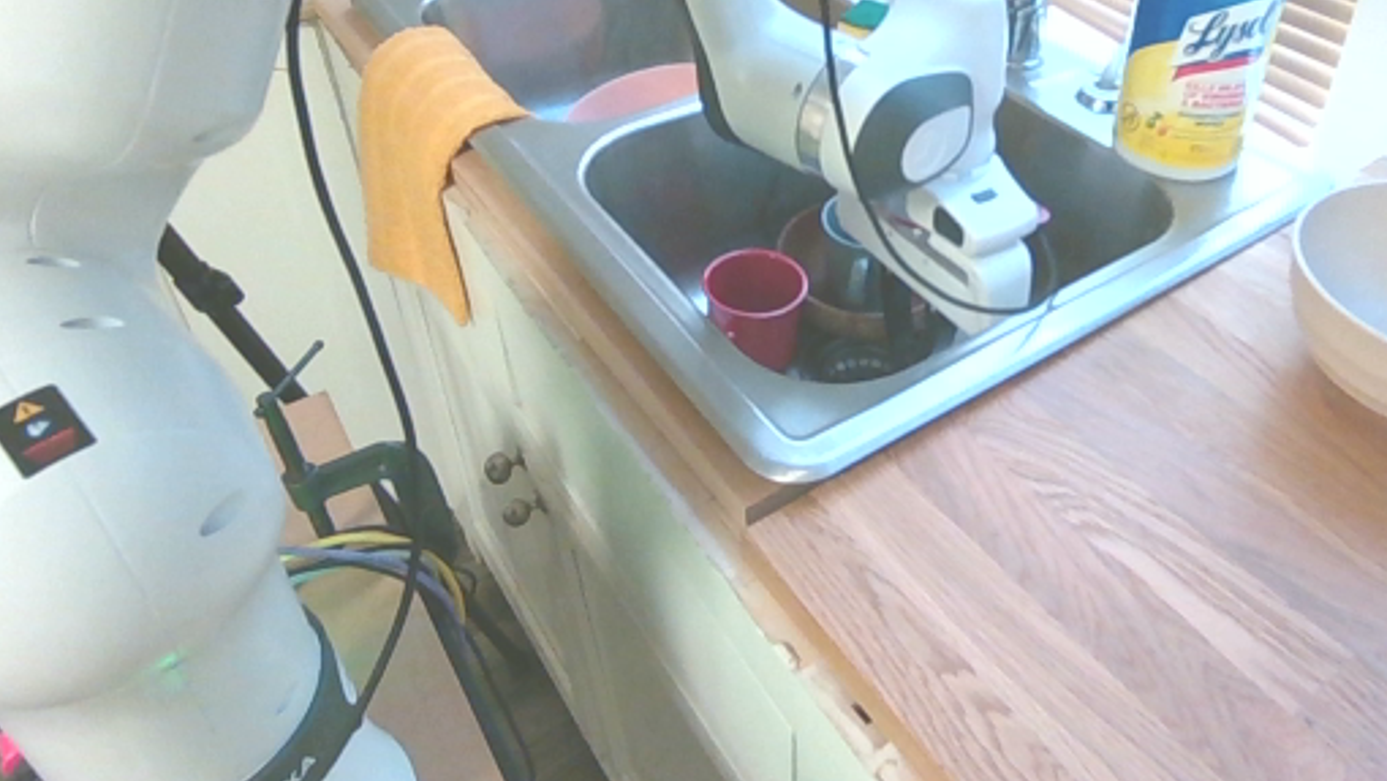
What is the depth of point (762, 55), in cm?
69.3
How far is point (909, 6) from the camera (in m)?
0.684
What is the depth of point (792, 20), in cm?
71.1
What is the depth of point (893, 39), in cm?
67.2
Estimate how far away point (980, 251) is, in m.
0.743
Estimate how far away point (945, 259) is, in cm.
79.6
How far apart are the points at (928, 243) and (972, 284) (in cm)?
5.5
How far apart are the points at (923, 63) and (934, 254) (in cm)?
18.5
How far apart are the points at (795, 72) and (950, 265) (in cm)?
20.4
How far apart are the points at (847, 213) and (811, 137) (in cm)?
22.9
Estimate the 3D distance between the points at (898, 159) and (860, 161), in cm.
2.3
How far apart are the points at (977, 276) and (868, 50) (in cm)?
18.4
